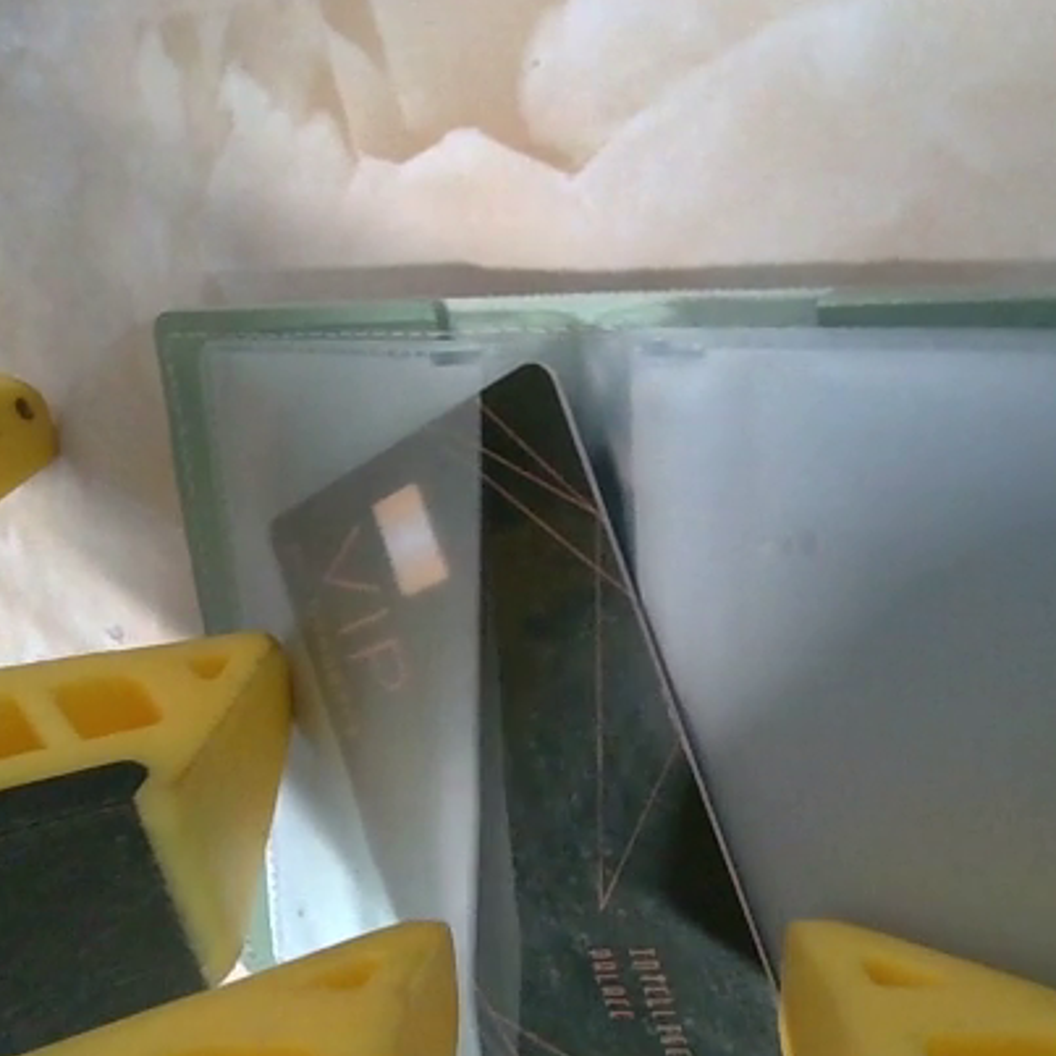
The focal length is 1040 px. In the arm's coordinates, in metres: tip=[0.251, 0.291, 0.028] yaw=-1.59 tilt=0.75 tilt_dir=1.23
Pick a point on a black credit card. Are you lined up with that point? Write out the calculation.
Black credit card: at (590, 810)
Where the gripper would land if lowered vertically: (708, 912)
Error right in the picture ≈ -0.014 m
Error up in the picture ≈ 0.008 m
Picture right, in the arm's axes = (cos(yaw), sin(yaw)) = (cos(-1.59), sin(-1.59)) = (-0.019, -1.000)
Picture up, in the arm's axes = (-sin(yaw), cos(yaw)) = (1.000, -0.019)
Move = error right · picture right + error up · picture up = -0.014 · (-0.019, -1.000) + 0.008 · (1.000, -0.019) = (0.008, 0.014) m
Target = tip + move = (0.251, 0.291) + (0.008, 0.014) = (0.259, 0.305) m
Length of the move = √(0.008² + 0.014²) = 0.016 m
Lined up (within 0.02 m)? 0.016 < 0.02, so yes
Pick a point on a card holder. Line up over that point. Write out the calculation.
Card holder: at (955, 679)
Where the gripper would land if lowered vertically: (708, 912)
Error right in the picture ≈ 0.022 m
Error up in the picture ≈ 0.028 m
Picture right, in the arm's axes = (cos(yaw), sin(yaw)) = (cos(-1.59), sin(-1.59)) = (-0.019, -1.000)
Picture up, in the arm's axes = (-sin(yaw), cos(yaw)) = (1.000, -0.019)
Move = error right · picture right + error up · picture up = 0.022 · (-0.019, -1.000) + 0.028 · (1.000, -0.019) = (0.028, -0.023) m
Target = tip + move = (0.251, 0.291) + (0.028, -0.023) = (0.279, 0.268) m
Length of the move = √(0.028² + (-0.023)²) = 0.036 m
Lined up already (within 0.02 m)? 0.036 ≥ 0.02, so no
